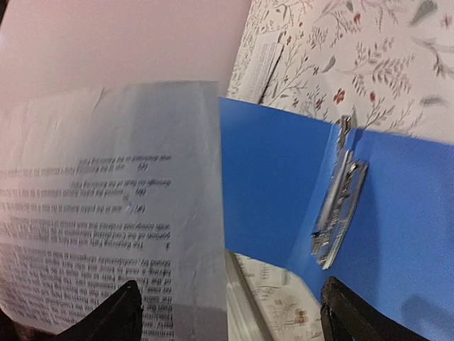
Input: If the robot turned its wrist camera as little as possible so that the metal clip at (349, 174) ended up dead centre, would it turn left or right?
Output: right
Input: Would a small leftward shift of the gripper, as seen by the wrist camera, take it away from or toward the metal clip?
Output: away from
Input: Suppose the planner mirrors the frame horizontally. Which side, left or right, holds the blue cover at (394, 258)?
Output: left
